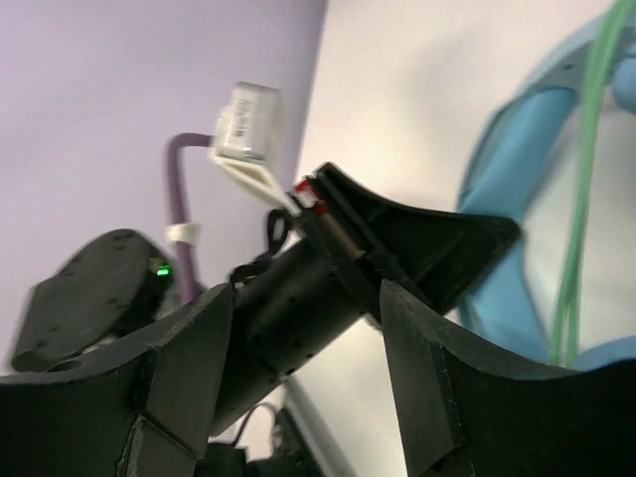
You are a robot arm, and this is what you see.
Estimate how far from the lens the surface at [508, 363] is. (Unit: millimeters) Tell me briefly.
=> The surface at [508, 363] lies at roughly 73 mm from the camera.
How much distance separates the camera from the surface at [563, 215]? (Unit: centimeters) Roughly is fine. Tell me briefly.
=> In this image, the depth of the surface at [563, 215] is roughly 21 cm.
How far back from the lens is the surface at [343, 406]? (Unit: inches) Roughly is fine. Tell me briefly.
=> In camera coordinates, the surface at [343, 406] has a depth of 16 in.
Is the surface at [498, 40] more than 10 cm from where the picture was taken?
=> Yes
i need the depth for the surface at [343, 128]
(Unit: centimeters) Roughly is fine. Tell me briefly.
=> The estimated depth of the surface at [343, 128] from the camera is 46 cm.
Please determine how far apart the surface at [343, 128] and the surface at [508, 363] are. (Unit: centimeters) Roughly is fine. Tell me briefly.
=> Between the surface at [343, 128] and the surface at [508, 363], the distance is 42 cm.
